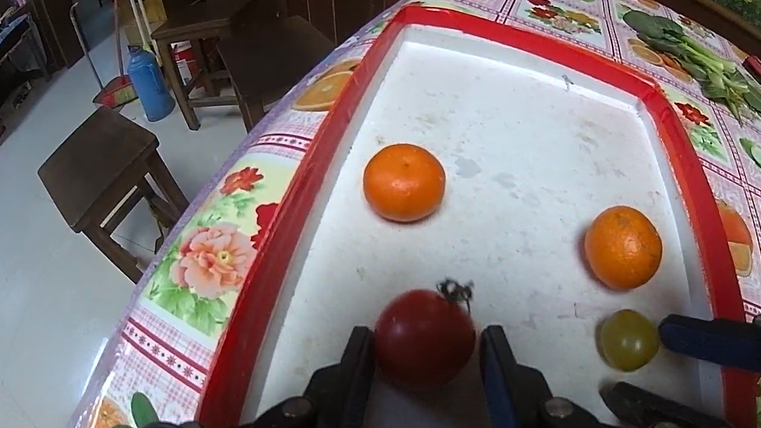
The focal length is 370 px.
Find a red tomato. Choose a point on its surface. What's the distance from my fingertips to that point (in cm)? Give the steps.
Where the fingertips would meet: at (425, 337), depth: about 13.1 cm
Red tomato: at (424, 339), depth: about 10.3 cm
Ahead = object depth - fingertip depth = 10.3 - 13.1 = -2.8 cm
Right of the fingertips: about 0.0 cm
Down from the fingertips: about -0.7 cm
Total distance = sqrt(ahead^2 + right^2 + down^2) = sqrt((-2.8)^2 + 0.0^2 + (-0.7)^2) = 2.9 cm
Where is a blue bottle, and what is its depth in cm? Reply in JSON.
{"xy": [150, 83], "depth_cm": 115.2}
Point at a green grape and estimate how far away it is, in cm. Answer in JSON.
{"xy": [628, 340], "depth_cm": 12.3}
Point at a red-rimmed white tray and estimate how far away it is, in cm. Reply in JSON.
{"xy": [696, 188], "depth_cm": 17.5}
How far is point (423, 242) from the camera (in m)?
0.158
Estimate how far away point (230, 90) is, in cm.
132.4
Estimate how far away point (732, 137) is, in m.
0.256
